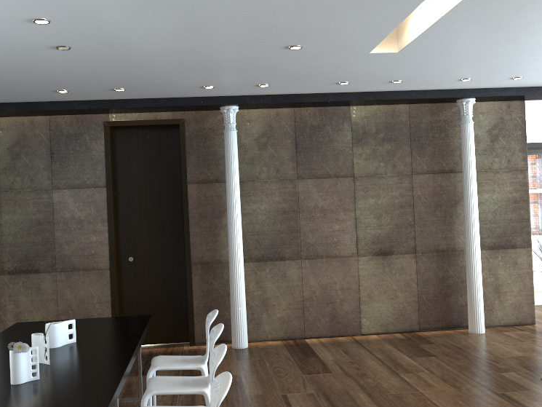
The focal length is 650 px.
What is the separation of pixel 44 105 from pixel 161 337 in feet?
10.4

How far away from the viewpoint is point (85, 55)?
5.40 m

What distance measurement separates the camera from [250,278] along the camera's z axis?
26.3 ft

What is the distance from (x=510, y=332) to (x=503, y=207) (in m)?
1.58

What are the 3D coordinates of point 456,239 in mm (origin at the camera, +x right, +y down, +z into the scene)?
(2368, 456, 8305)

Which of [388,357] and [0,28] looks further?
[388,357]

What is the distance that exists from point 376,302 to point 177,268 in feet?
8.39

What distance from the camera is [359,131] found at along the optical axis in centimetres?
820

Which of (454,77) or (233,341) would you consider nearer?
(454,77)

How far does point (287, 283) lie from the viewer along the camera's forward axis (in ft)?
26.4

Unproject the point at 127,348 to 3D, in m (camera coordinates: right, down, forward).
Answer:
(-0.97, 0.98, 4.36)

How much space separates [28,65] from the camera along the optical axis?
18.5 feet

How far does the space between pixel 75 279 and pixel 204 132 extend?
93.9 inches

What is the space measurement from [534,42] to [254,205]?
3.69 meters

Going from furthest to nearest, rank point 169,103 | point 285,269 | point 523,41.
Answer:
point 285,269 > point 169,103 > point 523,41

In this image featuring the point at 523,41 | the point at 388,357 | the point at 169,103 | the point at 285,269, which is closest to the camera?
the point at 523,41

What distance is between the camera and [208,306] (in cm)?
795

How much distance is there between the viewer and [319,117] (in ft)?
26.7

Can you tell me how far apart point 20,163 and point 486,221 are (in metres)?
5.87

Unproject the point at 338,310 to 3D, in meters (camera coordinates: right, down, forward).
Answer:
(0.85, 1.34, 8.13)

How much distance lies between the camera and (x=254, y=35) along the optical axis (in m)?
5.05

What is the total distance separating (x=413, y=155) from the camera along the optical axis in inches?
325
